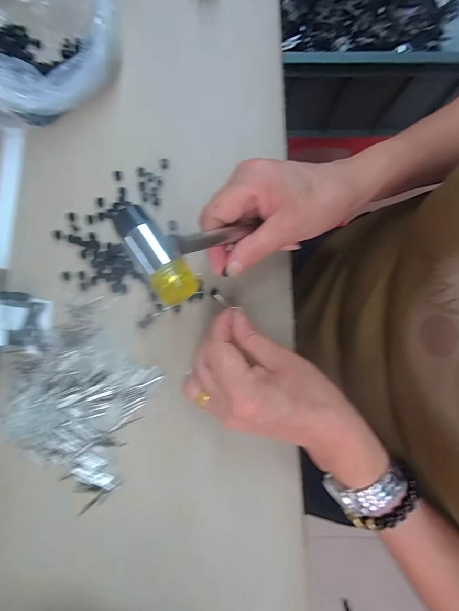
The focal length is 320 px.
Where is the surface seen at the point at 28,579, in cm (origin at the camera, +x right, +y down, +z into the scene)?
(-17.2, 23.1, 26.7)

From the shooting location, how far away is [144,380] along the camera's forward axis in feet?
0.94

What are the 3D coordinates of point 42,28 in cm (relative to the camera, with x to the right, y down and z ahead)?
(-21.4, -31.6, 33.0)

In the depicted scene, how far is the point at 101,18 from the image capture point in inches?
11.30

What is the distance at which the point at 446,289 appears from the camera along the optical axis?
0.697 feet

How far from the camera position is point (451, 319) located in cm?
21.0

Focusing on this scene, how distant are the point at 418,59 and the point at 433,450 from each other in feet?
1.65

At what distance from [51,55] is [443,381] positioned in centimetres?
47.8

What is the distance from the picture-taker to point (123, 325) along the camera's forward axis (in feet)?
0.96

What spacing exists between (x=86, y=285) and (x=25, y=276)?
59 mm

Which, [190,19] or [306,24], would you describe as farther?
[306,24]

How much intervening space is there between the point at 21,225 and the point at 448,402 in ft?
1.22

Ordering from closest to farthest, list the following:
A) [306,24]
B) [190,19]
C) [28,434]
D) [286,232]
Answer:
[286,232] < [28,434] < [190,19] < [306,24]

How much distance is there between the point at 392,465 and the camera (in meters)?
0.24

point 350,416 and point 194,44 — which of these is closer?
point 350,416

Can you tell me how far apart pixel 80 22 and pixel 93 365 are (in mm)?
373

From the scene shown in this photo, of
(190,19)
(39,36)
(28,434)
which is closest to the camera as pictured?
(28,434)

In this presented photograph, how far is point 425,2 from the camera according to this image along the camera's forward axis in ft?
1.88

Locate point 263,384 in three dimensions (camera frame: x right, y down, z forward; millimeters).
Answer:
(21, 52, 223)

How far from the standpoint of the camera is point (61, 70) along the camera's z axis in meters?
0.28

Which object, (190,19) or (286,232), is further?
(190,19)

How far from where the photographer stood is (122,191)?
12.32 inches

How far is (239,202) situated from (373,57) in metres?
0.40
